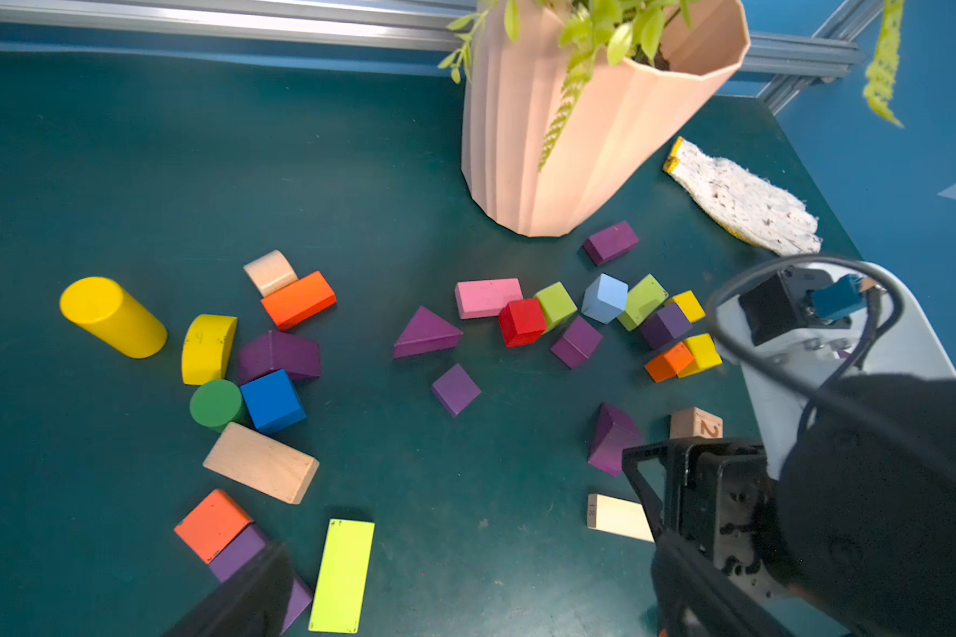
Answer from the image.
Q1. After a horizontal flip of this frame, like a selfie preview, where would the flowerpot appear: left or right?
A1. left

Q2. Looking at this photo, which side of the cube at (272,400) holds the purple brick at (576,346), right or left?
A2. right

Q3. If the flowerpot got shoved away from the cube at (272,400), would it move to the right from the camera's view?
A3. yes

